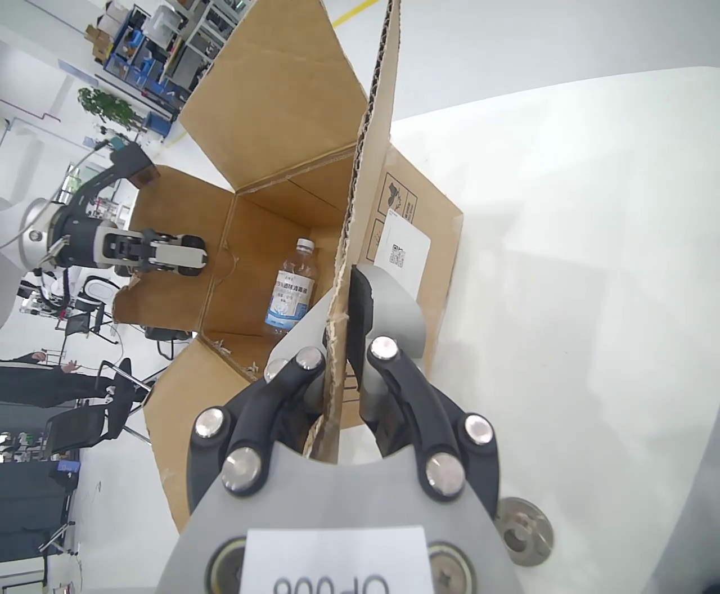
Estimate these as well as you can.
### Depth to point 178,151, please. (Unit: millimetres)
4090

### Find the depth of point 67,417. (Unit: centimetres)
157.1

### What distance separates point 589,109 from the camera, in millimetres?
272

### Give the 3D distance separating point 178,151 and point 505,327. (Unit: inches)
206.5

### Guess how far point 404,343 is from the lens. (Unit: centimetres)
9.3

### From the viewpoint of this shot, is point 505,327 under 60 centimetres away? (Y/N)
Y

